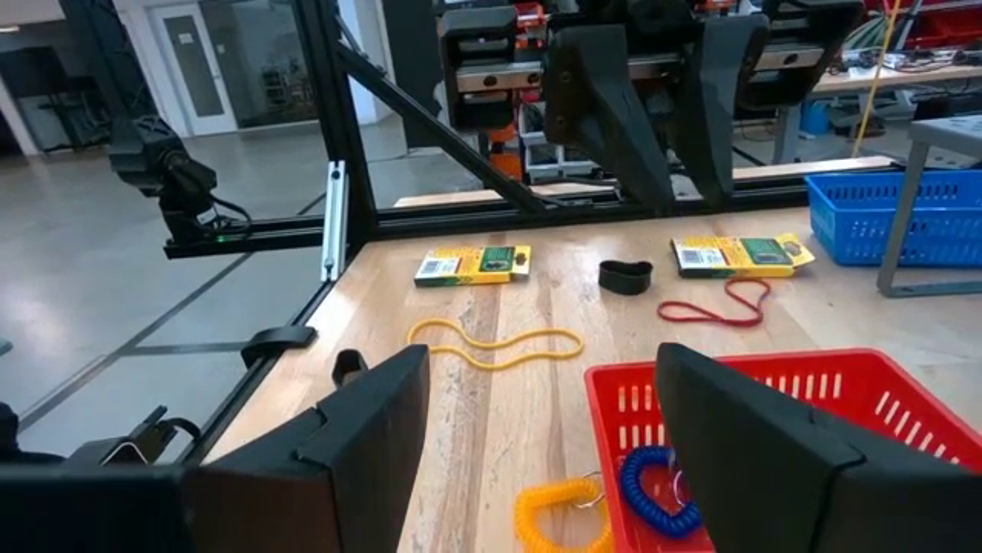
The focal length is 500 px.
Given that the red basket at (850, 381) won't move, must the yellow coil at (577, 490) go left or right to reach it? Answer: Right
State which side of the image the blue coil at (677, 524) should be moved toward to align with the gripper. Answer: Left
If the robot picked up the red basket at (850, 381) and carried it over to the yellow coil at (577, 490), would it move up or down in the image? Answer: Down
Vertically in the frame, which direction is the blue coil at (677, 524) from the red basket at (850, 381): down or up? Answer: Down
